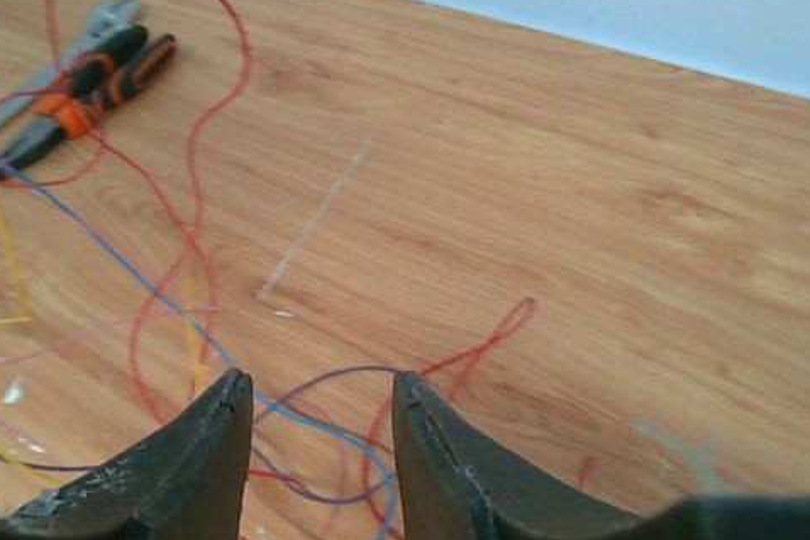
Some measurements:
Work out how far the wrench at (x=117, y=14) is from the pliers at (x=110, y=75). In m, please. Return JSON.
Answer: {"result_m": 0.093}
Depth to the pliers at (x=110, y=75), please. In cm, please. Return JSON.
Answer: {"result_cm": 56.0}
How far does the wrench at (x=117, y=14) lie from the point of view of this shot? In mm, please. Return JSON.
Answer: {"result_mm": 612}
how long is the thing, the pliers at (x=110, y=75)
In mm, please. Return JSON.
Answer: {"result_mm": 173}
